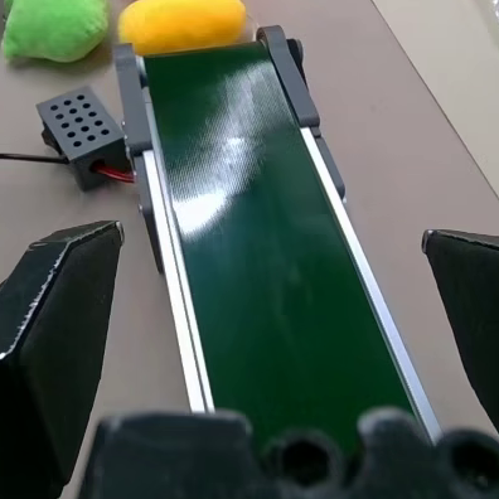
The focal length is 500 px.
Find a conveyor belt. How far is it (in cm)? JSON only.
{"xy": [298, 358], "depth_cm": 19.3}
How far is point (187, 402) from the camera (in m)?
0.249
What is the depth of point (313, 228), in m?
0.232
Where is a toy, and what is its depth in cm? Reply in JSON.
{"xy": [57, 5], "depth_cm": 36.4}
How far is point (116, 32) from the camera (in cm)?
40.7
